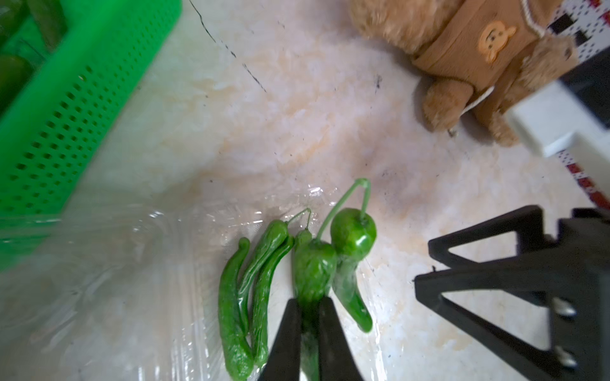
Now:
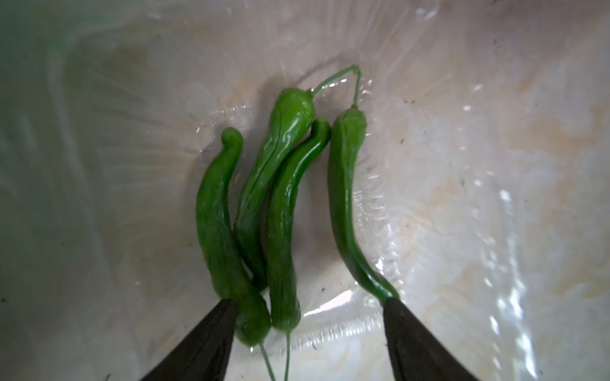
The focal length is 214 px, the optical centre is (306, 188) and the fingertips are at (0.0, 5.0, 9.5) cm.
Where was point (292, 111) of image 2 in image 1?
[277, 233]
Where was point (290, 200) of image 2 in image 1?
[270, 278]
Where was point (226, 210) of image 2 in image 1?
[236, 284]
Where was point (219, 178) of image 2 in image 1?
[235, 266]
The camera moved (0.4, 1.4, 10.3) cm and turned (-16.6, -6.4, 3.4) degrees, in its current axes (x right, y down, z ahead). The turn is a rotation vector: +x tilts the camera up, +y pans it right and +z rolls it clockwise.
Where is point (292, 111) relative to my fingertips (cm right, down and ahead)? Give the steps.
In image 1: (277, 233)
Lens distortion: small, but non-square pixels can throw off triangulation
Estimated depth ≈ 10.0 cm
Right of the camera ≈ -0.6 cm
Down from the camera ≈ -3.3 cm
Offset = (right, down, depth) - fingertips = (-0.6, -3.3, 10.0) - (0.0, 5.0, 9.5) = (-0.6, -8.3, 0.5) cm
Between the fingers? no
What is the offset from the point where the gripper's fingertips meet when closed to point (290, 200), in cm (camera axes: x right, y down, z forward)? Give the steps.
In image 1: (270, 278)
Lens distortion: small, but non-square pixels can throw off triangulation
Estimated depth ≈ 10.6 cm
Right of the camera = (x - centre x) * depth / focal length = (290 - 306) * 10.6 / 214 = -0.8 cm
Down from the camera = (y - centre y) * depth / focal length = (200 - 188) * 10.6 / 214 = 0.6 cm
Offset = (right, down, depth) - fingertips = (-0.8, 0.6, 10.6) - (0.0, 5.0, 9.5) = (-0.8, -4.4, 1.1) cm
Between the fingers? no
